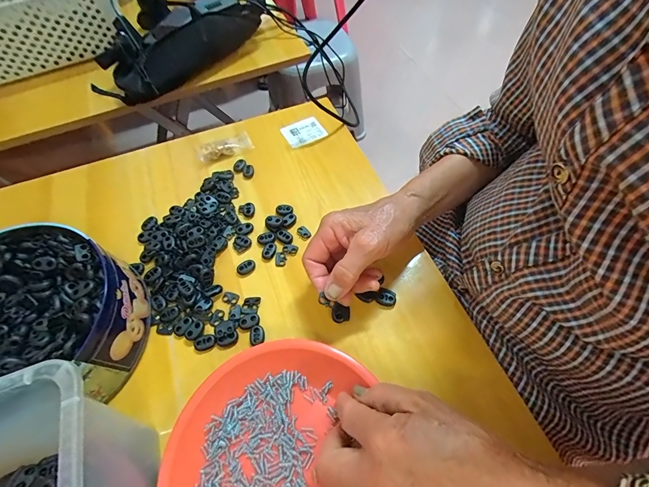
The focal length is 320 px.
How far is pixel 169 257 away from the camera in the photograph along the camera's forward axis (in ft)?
1.217

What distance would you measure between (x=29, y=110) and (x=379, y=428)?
0.873m

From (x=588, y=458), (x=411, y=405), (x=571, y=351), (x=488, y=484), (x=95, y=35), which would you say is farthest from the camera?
(x=95, y=35)

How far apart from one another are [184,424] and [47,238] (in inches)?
9.17

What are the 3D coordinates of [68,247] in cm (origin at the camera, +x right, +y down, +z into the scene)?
(-25.0, 0.4, 31.4)

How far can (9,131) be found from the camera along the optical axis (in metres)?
0.698

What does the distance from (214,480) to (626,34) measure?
0.406m

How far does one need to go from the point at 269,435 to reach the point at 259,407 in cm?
2.5

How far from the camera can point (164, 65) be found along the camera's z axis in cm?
51.3

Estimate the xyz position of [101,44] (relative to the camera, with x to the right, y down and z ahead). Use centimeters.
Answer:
(-41.4, -36.9, 59.9)

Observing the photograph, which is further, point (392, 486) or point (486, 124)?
point (486, 124)

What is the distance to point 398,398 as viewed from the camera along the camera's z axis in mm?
246

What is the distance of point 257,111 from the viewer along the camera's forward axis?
58.68 inches

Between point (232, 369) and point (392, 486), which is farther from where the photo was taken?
point (232, 369)

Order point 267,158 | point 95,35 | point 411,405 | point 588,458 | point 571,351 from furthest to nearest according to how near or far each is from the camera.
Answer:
point 95,35, point 267,158, point 588,458, point 571,351, point 411,405

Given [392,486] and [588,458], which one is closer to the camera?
[392,486]

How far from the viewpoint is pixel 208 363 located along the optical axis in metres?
0.326

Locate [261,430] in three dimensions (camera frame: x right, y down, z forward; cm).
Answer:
(-5.6, 16.7, 28.7)

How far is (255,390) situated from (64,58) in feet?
2.330

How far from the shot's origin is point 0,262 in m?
0.325

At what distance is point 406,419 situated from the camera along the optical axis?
0.217 metres

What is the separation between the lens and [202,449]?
27.5 cm

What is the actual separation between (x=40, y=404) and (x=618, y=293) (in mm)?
364
